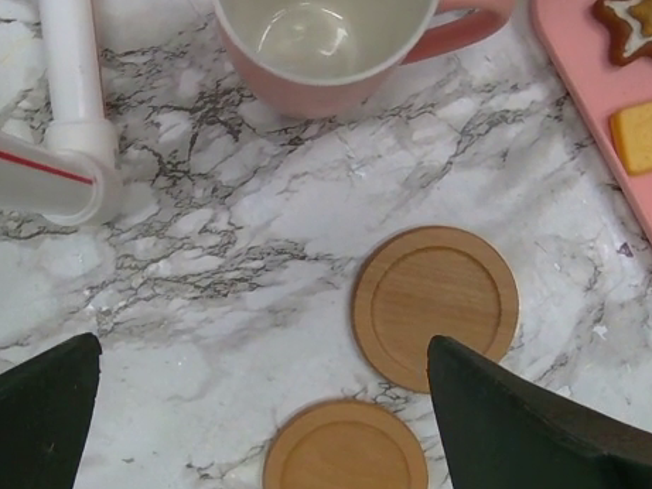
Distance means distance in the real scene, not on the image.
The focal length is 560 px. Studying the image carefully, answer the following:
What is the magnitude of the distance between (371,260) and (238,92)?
0.113m

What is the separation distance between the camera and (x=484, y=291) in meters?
0.301

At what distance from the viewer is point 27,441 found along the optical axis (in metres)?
0.102

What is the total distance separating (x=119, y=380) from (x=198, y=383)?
43 millimetres

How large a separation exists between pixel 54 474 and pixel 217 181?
198 millimetres

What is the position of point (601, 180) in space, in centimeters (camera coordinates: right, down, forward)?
(14.9, -3.5, 31.3)

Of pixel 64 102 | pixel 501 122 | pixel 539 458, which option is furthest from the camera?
pixel 501 122

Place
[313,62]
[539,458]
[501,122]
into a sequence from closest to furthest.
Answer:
[539,458] < [313,62] < [501,122]

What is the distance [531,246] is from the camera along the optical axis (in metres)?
0.310

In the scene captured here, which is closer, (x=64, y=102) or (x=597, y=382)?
(x=64, y=102)

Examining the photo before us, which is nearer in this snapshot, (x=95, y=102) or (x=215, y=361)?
(x=95, y=102)

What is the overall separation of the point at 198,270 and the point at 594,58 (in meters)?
0.238

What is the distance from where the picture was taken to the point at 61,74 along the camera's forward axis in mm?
258

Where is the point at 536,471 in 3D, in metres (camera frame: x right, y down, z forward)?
(0.033, 0.035, 0.086)

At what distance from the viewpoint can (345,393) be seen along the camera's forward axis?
0.987ft

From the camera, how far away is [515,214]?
309mm

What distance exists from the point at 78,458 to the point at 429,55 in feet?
0.725

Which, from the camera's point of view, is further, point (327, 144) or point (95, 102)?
point (327, 144)

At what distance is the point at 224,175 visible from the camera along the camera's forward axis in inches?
11.55

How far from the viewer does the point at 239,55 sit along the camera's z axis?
20.5 centimetres

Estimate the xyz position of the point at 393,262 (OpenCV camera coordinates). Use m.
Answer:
(0.035, 0.010, 0.296)

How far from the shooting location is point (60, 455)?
0.383 feet

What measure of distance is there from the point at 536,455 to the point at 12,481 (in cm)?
9.2
